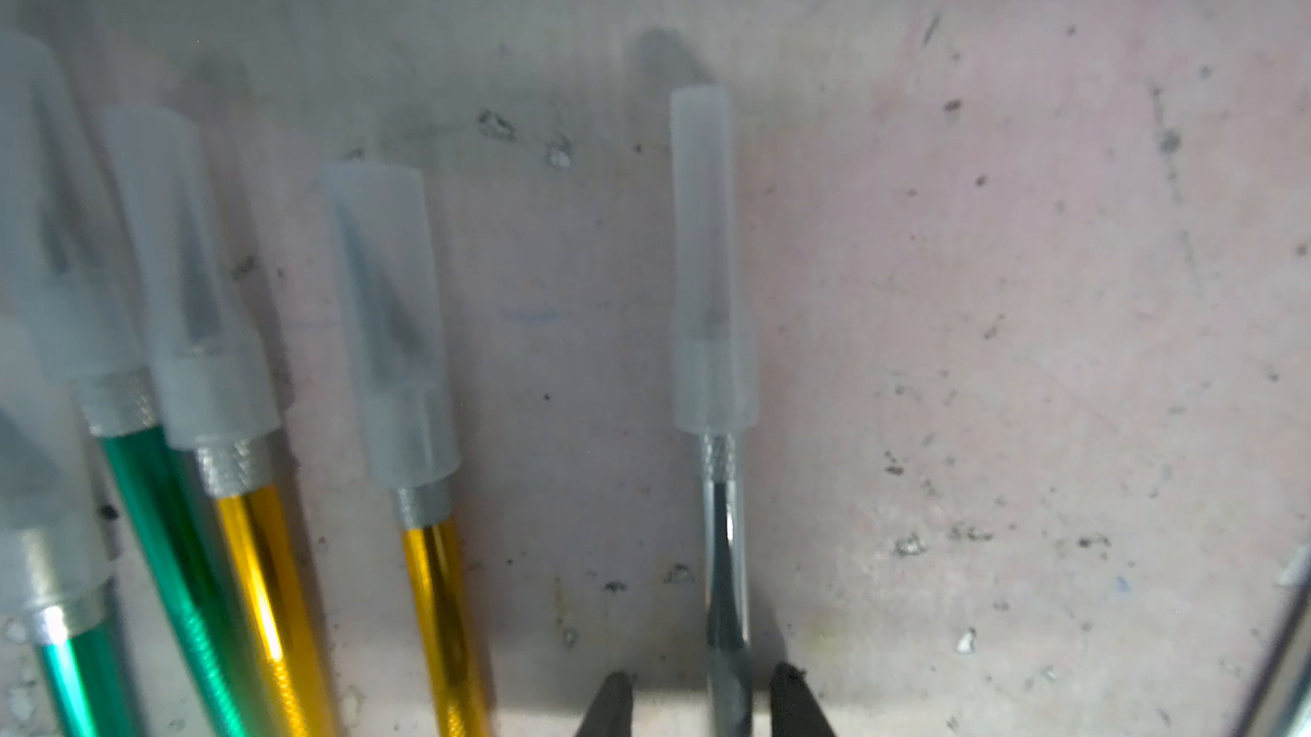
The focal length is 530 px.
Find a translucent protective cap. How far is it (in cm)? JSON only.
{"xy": [381, 228], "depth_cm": 7.3}
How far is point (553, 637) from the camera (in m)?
0.090
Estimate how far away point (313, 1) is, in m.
0.067
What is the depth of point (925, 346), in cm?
7.9
